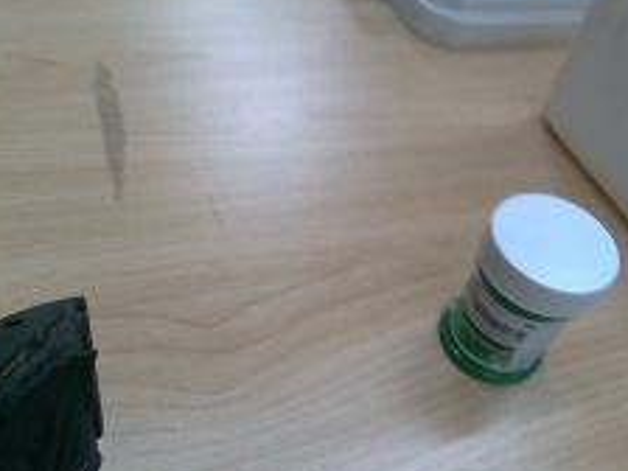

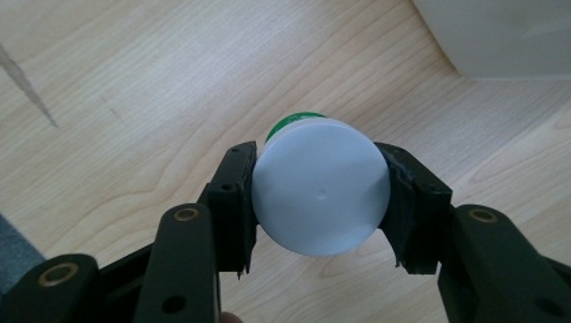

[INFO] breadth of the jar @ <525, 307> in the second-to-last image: 1.3 inches
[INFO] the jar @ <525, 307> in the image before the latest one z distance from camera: 7.0 inches
